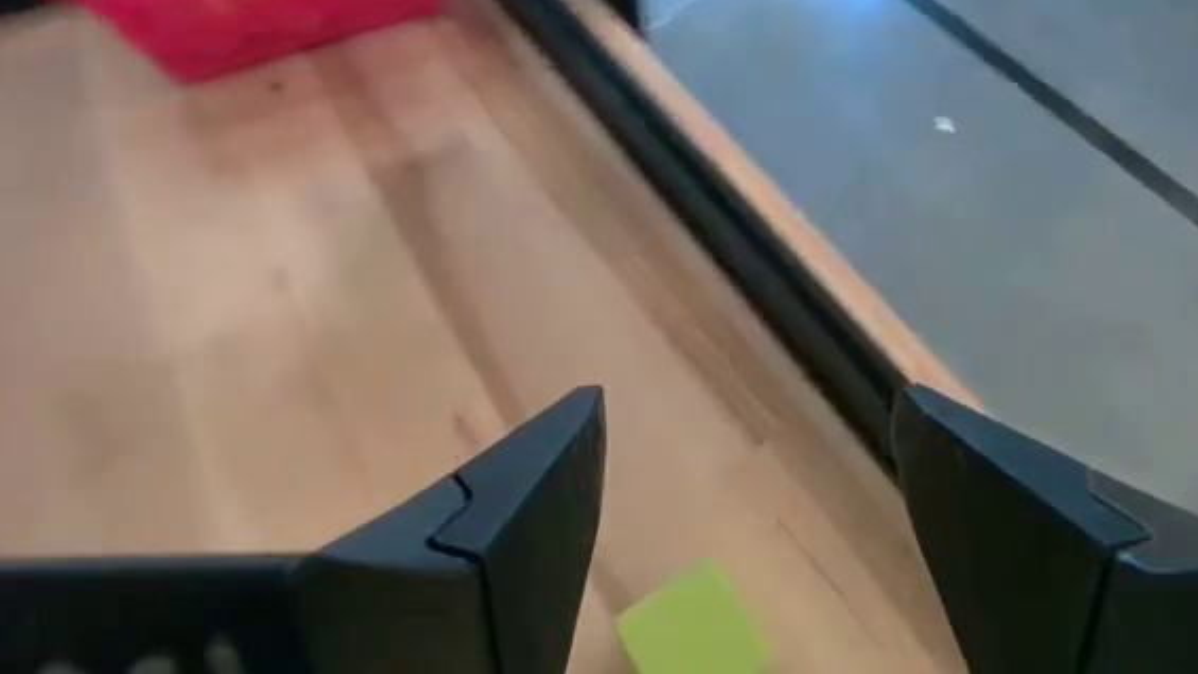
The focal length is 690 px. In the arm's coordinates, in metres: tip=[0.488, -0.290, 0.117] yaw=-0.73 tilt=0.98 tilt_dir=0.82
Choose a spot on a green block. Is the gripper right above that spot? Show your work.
Green block: pixel (694, 624)
Where the gripper would land: (723, 563)
Error right in the picture: about -0.007 m
Error up in the picture: about -0.014 m
Picture right, in the arm's axes = (cos(yaw), sin(yaw)) = (cos(-0.73), sin(-0.73)) = (0.745, -0.667)
Picture up, in the arm's axes = (-sin(yaw), cos(yaw)) = (0.667, 0.745)
Move = error right * picture right + error up * picture up = -0.007 * (0.745, -0.667) + (-0.014) * (0.667, 0.745) = (-0.015, -0.006) m
New position = tip + move = (0.488, -0.290) + (-0.015, -0.006) = (0.473, -0.296) m
Length of the move = sqrt((-0.015)^2 + (-0.006)^2) = 0.016 m
Lined up (within 0.02 m)? 0.016 < 0.02, so yes
